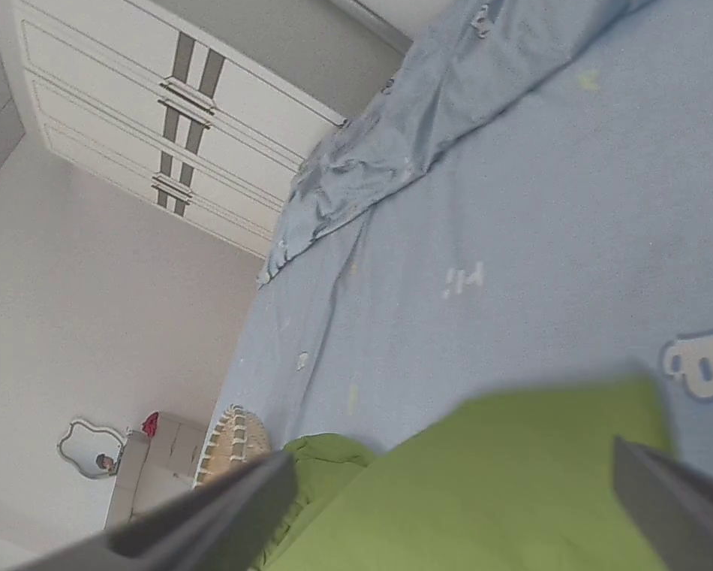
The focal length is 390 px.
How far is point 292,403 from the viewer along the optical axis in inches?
24.94

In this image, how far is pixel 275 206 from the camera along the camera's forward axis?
198.2cm

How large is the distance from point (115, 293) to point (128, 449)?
4.064ft

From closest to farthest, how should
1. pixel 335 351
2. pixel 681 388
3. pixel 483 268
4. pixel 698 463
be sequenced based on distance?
1. pixel 698 463
2. pixel 681 388
3. pixel 483 268
4. pixel 335 351

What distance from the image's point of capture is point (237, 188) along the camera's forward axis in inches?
75.55

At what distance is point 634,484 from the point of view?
0.235 ft

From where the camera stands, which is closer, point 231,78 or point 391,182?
point 391,182

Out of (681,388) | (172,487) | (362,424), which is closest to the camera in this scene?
(681,388)

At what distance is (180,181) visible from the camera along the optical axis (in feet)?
6.647

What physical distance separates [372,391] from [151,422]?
10.674 ft

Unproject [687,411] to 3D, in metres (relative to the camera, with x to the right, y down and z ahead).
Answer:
(0.153, 0.064, 0.138)

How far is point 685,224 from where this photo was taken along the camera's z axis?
0.169 m

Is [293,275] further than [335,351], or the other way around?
[293,275]

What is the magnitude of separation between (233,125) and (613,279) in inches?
61.93

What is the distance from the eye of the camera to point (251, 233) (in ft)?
7.761

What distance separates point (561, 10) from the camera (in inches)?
12.22

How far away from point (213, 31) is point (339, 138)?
61.4 cm

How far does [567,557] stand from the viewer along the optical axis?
0.465 feet

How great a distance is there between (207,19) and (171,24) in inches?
4.79

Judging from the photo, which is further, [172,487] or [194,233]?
[172,487]

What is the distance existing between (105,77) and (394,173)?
5.086ft

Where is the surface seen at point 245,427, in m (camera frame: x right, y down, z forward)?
(-0.172, 0.213, 0.580)

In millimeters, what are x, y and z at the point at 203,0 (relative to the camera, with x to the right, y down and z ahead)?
(-562, -935, 1115)
